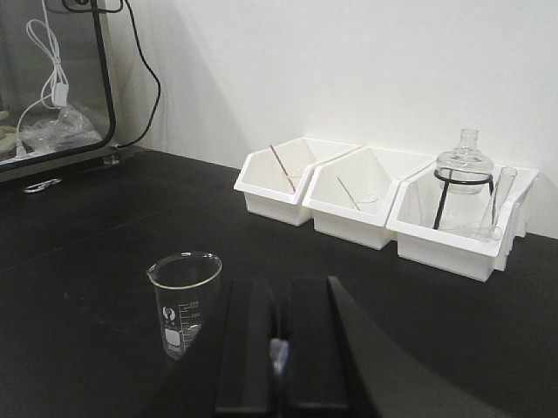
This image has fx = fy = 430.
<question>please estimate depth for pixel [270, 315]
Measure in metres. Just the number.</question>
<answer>0.097</answer>
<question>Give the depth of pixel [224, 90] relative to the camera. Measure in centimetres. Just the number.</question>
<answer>111.3</answer>
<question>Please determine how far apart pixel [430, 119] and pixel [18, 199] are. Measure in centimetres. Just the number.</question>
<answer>90.1</answer>
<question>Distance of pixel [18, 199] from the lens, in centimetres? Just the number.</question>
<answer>98.1</answer>
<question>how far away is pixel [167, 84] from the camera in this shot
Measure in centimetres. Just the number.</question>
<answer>124.6</answer>
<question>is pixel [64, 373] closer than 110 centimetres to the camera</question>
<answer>Yes.</answer>
